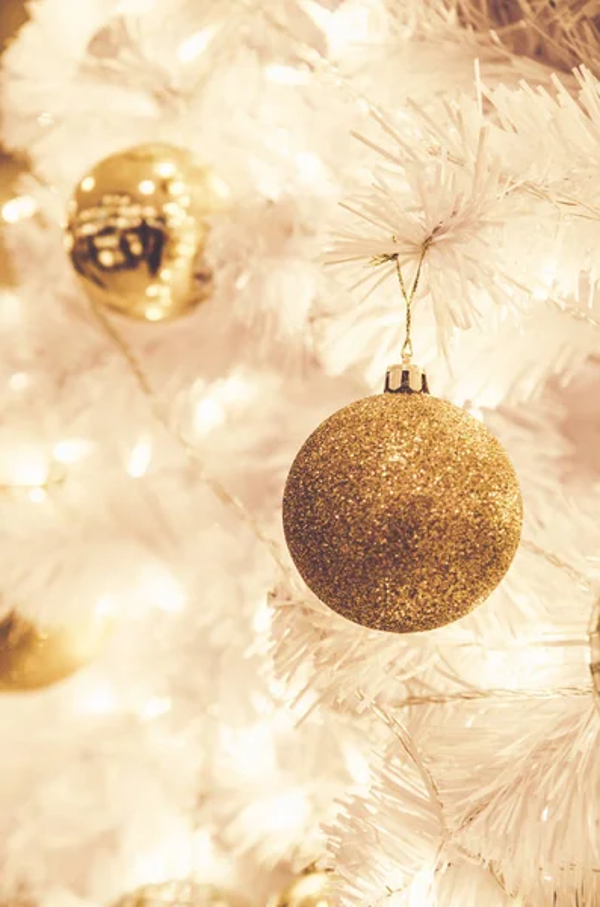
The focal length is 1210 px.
Is the point at <510, 197> more than 10 cm from where the picture was taken? Answer yes or no. Answer: Yes
Estimate how far the gold patterned ornament at <401, 510> lies from the point at <443, 425> in the physical scene. Answer: About 2.3 cm
Please compute the straight-line distance between the point at <510, 197> and the point at <360, 549>. Answer: About 9.2 cm
Looking at this photo, what's the depth of the gold patterned ornament at <401, 510>? Answer: About 28.2 cm
Tell me how far into the scene the point at <443, 425> sits, measured from the camera. Answer: About 28.8 cm
